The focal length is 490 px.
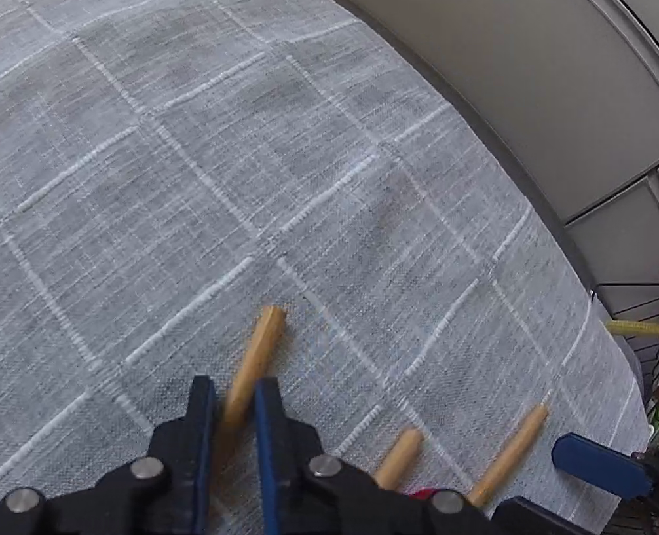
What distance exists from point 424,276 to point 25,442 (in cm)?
15.5

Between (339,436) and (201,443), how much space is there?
0.064m

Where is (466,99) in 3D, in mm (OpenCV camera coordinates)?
(234, -267, 595)

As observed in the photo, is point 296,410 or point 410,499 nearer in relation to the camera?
point 410,499

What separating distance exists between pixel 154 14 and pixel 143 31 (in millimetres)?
16

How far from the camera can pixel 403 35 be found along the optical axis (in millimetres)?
596

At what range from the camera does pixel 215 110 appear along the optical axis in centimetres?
15.0

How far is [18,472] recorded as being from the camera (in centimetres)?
8.6

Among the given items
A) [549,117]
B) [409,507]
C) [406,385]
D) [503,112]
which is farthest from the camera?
[503,112]

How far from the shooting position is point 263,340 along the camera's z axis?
125mm

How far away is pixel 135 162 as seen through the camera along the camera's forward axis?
131 mm

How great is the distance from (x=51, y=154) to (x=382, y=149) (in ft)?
0.443

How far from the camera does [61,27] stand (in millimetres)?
143

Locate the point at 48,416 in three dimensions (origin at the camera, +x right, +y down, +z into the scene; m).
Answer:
(-0.084, 0.046, 0.096)

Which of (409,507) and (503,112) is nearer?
(409,507)

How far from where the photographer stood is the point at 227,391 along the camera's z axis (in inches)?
4.70

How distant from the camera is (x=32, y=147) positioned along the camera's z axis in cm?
11.9

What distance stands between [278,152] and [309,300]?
59 millimetres

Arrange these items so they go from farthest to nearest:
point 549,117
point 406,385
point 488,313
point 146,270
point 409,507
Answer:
point 549,117
point 488,313
point 406,385
point 146,270
point 409,507

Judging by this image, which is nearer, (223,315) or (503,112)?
(223,315)

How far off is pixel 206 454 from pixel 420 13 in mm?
669

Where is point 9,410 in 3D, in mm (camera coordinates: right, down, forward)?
(-97, 45, 91)

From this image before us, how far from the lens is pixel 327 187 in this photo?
0.156 metres
